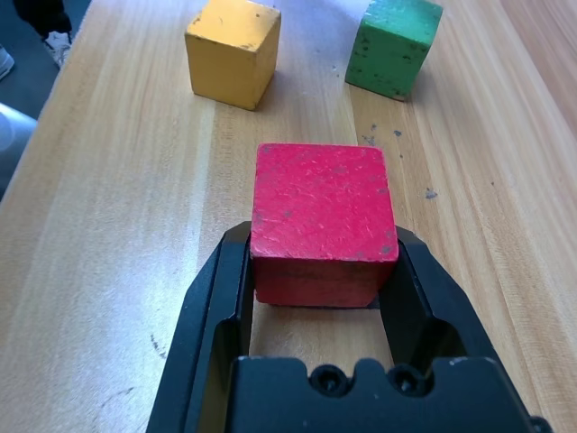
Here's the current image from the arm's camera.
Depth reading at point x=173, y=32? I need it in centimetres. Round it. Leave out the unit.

23

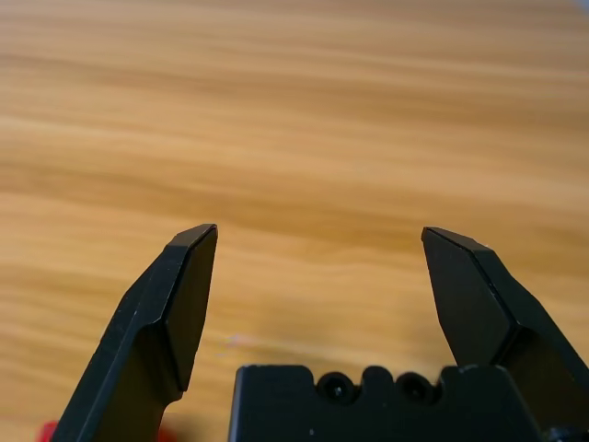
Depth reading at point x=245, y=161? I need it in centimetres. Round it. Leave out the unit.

32

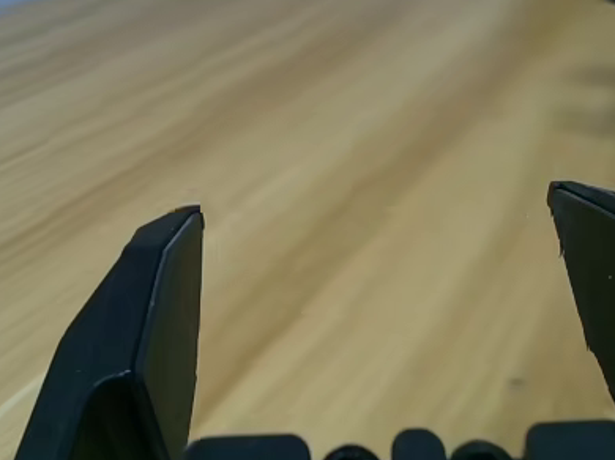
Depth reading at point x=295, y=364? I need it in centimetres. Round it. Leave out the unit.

28

